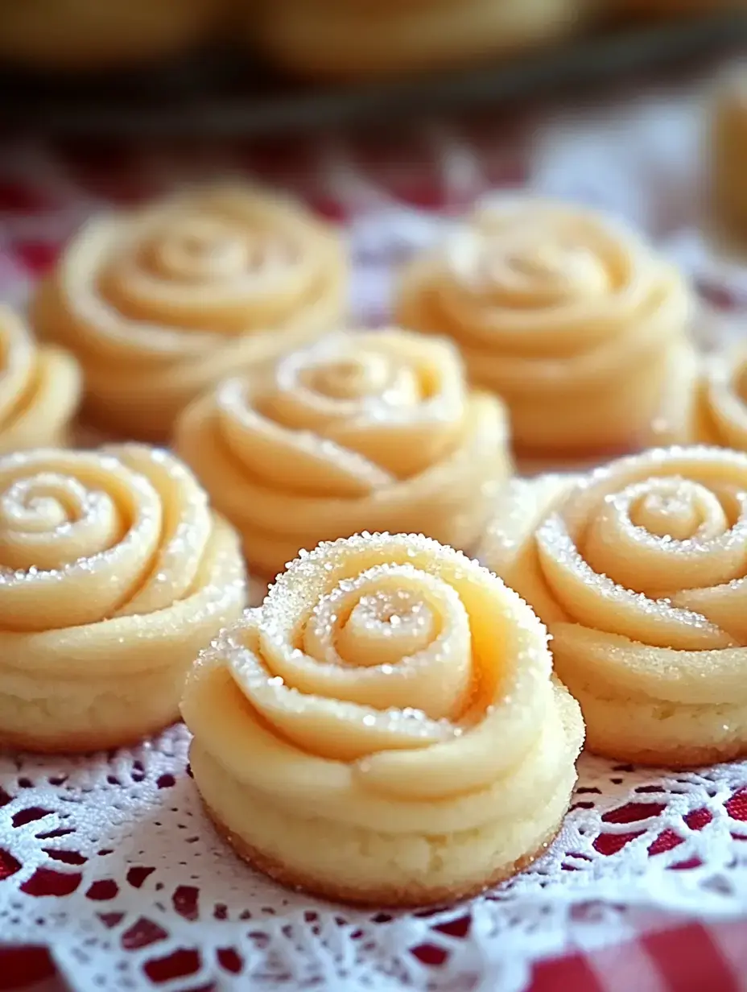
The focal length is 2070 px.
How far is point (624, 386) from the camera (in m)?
0.347
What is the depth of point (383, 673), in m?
0.254
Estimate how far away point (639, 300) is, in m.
0.351
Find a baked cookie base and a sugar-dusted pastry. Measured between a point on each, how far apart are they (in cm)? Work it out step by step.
Baked cookie base: pixel (369, 894), depth ≈ 25.5 cm
Sugar-dusted pastry: pixel (384, 727), depth ≈ 25.0 cm
Difference in the image plane ≈ 2.1 cm
Depth difference = 25.5 − 25.0 = 0.5 cm
Straight-line distance = √(difference in the image plane² + depth difference²) = √(2.1² + 0.5²) = 2.2 cm
